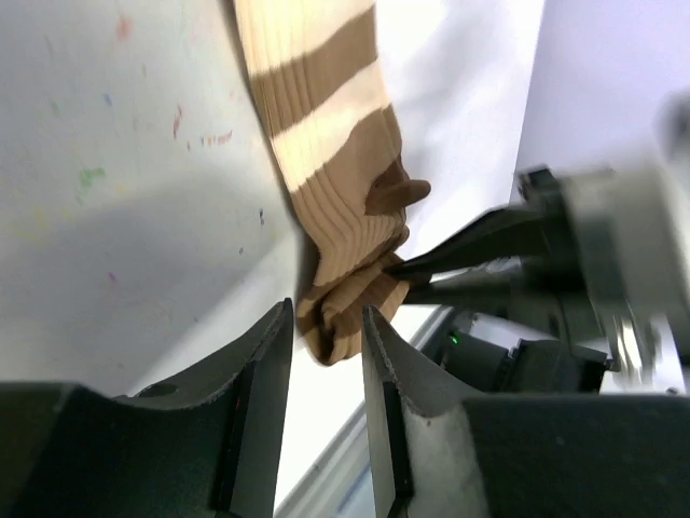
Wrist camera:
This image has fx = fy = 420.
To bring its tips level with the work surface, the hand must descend 0.04 meters.
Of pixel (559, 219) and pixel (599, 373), pixel (599, 373) is higher.
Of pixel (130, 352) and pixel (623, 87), pixel (130, 352) is lower.
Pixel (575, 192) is 0.11 meters above the work surface.
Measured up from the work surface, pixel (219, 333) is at 0.00 meters.
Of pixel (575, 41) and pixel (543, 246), pixel (543, 246) is higher.
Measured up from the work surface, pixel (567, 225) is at 0.11 meters.
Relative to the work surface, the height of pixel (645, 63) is 0.11 meters.
